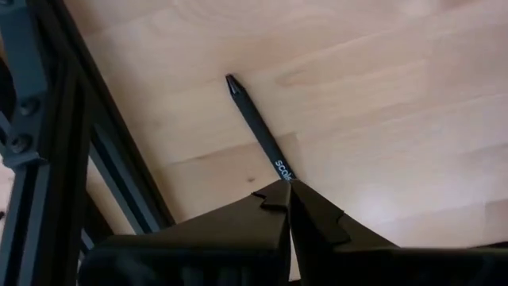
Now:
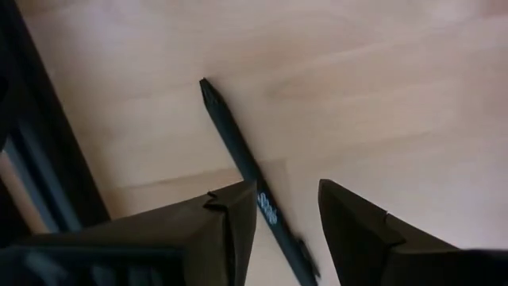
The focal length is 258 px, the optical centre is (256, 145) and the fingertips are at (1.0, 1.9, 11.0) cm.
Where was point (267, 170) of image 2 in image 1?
[281, 142]
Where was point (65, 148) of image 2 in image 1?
[123, 138]
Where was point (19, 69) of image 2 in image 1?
[87, 79]
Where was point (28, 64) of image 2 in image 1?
[91, 74]
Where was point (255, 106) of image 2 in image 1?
[270, 92]
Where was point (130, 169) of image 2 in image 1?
[173, 150]
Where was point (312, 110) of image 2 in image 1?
[314, 93]
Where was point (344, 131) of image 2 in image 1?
[339, 107]
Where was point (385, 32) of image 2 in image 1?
[367, 27]
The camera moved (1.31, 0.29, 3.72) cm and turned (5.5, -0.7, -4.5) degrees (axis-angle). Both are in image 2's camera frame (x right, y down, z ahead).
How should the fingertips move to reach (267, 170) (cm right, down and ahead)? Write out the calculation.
Match in image 1: (281, 142)
Lens distortion: small
Corrected for the turn = (281, 142) rotated by (-5.5, 0.7, 4.5) degrees = (283, 169)
Parallax in x = 283 - 267 = 16 px
Pixels from centre = 283 - 256 = 27 px
Depth = (focal length × move right - pixels from centre × move ahead) / parallax = (258 × 1.31 - 27 × 3.72) / 16 = (337.98 - 100.44) / 16 = 237.54 / 16 = 14.8 cm
Right of the camera = (x - centre x) × depth / focal length = (267 - 256) × 14.8 / 258 = 0.6 cm
Down from the camera = (y - centre y) × depth / focal length = (170 - 145) × 14.8 / 258 = 1.4 cm
From the fingertips = (right, down, depth) - fingertips = (0.6, 1.4, 14.8) - (1.0, 1.9, 11.0) = (-0.4, -0.5, 3.8) cm
If I closed now, would that point be between the fingertips? no
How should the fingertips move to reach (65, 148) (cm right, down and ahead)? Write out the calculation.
Match in image 1: (123, 138)
Lens distortion: small
Corrected for the turn = (123, 138) rotated by (-5.5, 0.7, 4.5) degrees = (127, 152)
Parallax in x = 127 - 65 = 62 px
Pixels from centre = 127 - 256 = -129 px
Depth = (focal length × move right - pixels from centre × move ahead) / parallax = (258 × 1.31 - (-129) × 3.72) / 62 = (337.98 - (-479.88)) / 62 = 817.86 / 62 = 13.2 cm
Right of the camera = (x - centre x) × depth / focal length = (65 - 256) × 13.2 / 258 = -9.8 cm
Down from the camera = (y - centre y) × depth / focal length = (148 - 145) × 13.2 / 258 = 0.2 cm
From the fingertips = (right, down, depth) - fingertips = (-9.8, 0.2, 13.2) - (1.0, 1.9, 11.0) = (-10.8, -1.7, 2.2) cm
If I closed now, would that point be between the fingertips? no
